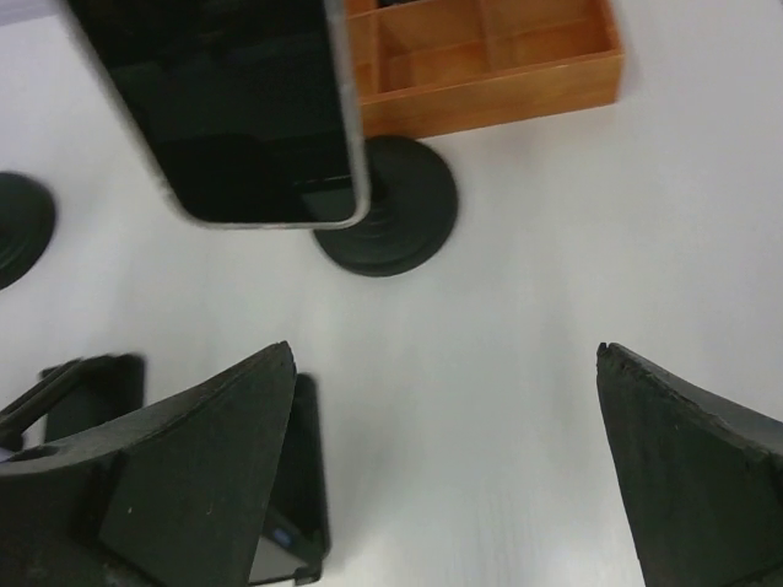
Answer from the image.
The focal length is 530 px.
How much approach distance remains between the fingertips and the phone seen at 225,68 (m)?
0.074 meters
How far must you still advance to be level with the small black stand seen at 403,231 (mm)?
184 millimeters
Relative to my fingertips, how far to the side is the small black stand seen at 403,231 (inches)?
left: 1.2 inches
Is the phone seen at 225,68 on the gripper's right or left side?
left
